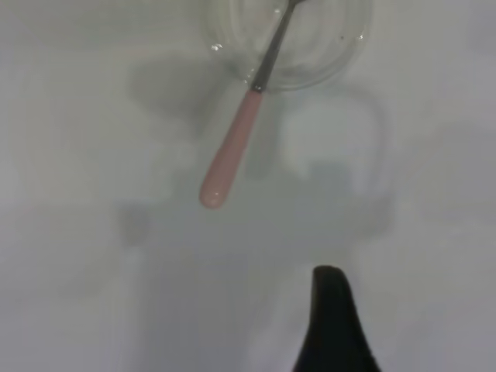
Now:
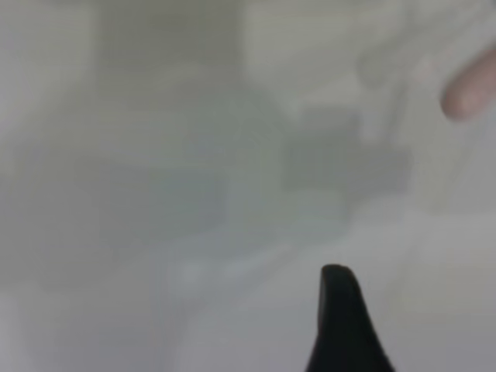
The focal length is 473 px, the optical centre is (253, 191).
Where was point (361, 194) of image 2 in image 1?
[130, 197]
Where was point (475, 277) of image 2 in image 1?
[248, 268]
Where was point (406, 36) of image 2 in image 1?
[138, 78]
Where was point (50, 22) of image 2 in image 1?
out of view
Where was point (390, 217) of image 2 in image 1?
[159, 216]
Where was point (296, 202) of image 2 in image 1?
[77, 204]
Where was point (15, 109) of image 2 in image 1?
out of view
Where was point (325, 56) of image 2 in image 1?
[79, 94]
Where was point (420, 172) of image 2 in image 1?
[176, 179]
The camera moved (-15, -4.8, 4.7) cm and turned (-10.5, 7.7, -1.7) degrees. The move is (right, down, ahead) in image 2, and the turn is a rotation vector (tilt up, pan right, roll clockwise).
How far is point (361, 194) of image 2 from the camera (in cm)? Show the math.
Same point in image 1: (130, 197)
Lens distortion: small
With the camera's turn undone = (130, 197) rotated by (10.5, -7.7, 1.7) degrees = (58, 103)
Disparity in x = 58 - 361 = -303 px
Pixels from centre = 58 - 253 = -195 px
Depth = (focal length × move right - pixels from centre × move ahead) / disparity = (473 × (-15) - (-195) × 4.7) / (-303) = (-7095 - (-916.5)) / (-303) = -6178.5 / (-303) = 20.4 cm
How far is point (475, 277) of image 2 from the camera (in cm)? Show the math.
Same point in image 1: (248, 268)
Lens distortion: small
With the camera's turn undone = (248, 268) rotated by (10.5, -7.7, 1.7) degrees = (183, 180)
Disparity in x = 183 - 475 = -292 px
Pixels from centre = 183 - 253 = -70 px
Depth = (focal length × move right - pixels from centre × move ahead) / disparity = (473 × (-15) - (-70) × 4.7) / (-292) = (-7095 - (-329)) / (-292) = -6766 / (-292) = 23.2 cm
